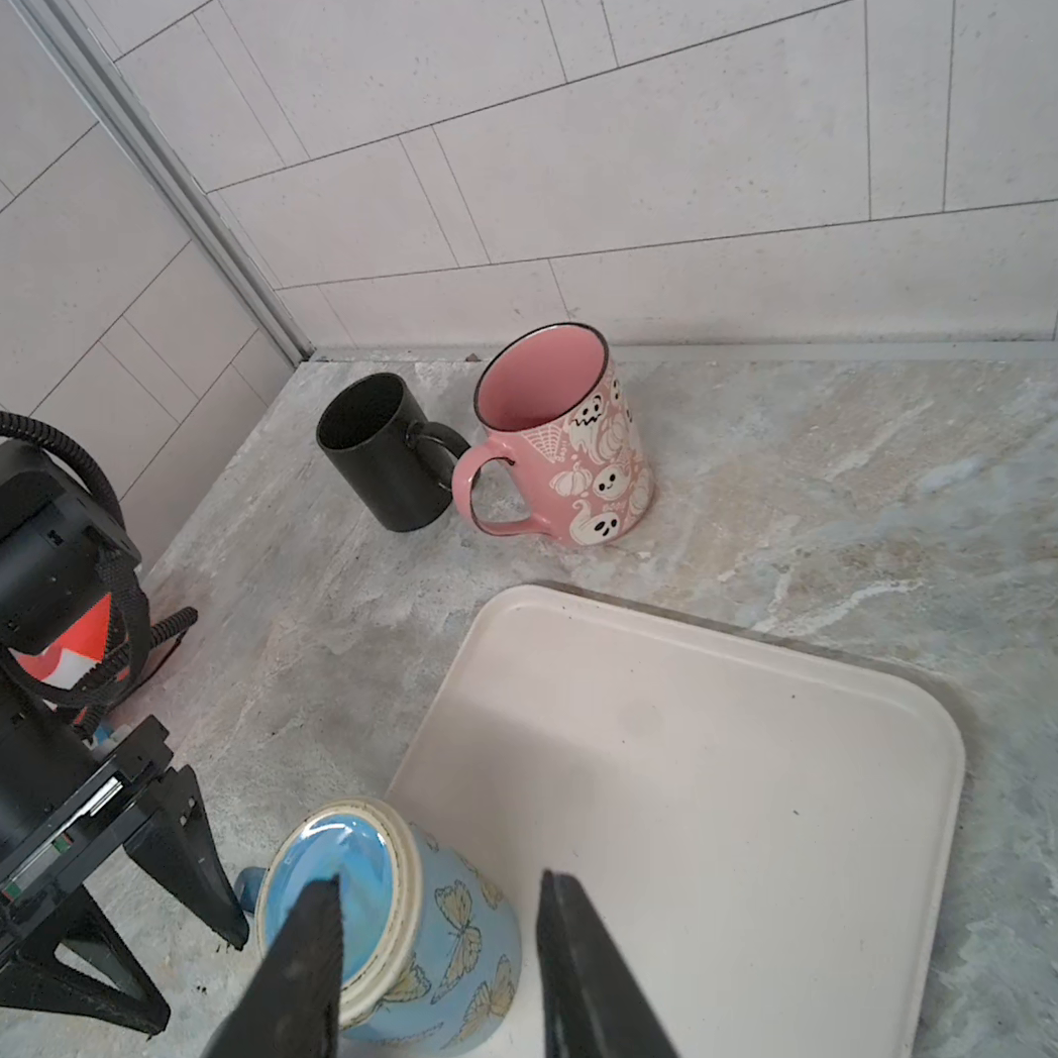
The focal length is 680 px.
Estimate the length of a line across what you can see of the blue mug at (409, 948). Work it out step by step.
True size ~ 12.9 cm
Edges: (297, 826), (489, 1035)
Size in the image = sqrt((489 - 297)**2 + (1035 - 826)**2) = 284 px
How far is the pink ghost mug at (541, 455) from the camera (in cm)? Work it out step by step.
True size ~ 13.2 cm
Edges: (505, 348), (572, 545)
Size in the image = sqrt((572 - 505)**2 + (545 - 348)**2) = 208 px
Distance from the camera = focal length * true size / size in the image = 680 * 13.2 / 208 = 43.2 cm
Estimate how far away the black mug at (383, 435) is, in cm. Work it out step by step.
True size ~ 12.4 cm
Edges: (344, 390), (447, 509)
Size in the image = sqrt((447 - 344)**2 + (509 - 390)**2) = 157 px
Distance from the camera = focal length * true size / size in the image = 680 * 12.4 / 157 = 53.7 cm
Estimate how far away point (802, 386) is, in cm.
47.4
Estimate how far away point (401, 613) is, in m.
0.529
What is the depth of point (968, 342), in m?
0.447
